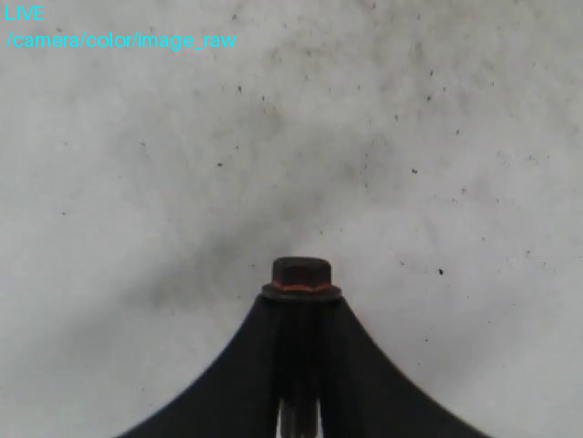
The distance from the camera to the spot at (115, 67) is 149 mm.
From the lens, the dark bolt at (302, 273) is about 109 mm away.
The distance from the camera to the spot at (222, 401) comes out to 70 mm.
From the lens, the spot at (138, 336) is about 145 mm away.
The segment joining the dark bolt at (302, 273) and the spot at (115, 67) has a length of 96 mm.
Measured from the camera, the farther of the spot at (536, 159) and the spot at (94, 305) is the spot at (536, 159).
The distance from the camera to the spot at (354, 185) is 160 mm.
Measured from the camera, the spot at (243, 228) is 153 mm away.
